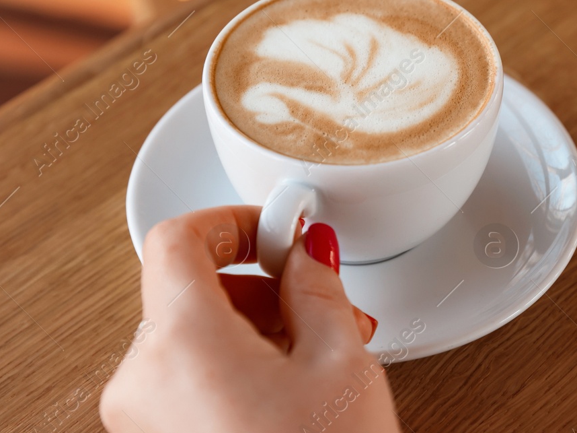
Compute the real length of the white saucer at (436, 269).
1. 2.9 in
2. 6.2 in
2
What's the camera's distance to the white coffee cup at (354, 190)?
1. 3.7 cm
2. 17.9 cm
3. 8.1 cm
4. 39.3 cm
4
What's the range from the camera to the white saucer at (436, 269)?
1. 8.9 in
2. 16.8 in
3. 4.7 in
2
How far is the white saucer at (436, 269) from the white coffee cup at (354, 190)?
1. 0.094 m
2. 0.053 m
2
